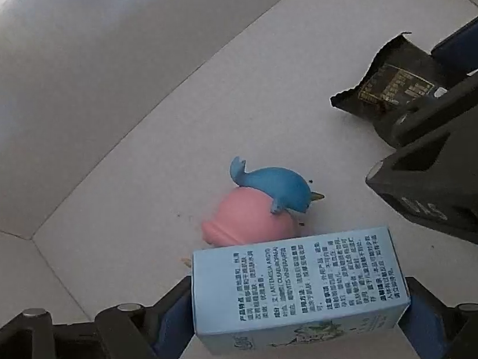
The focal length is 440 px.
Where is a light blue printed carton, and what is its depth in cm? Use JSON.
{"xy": [298, 276], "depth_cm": 12.5}
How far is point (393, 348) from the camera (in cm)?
17.5
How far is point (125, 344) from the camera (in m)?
0.081
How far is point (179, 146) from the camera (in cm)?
20.0
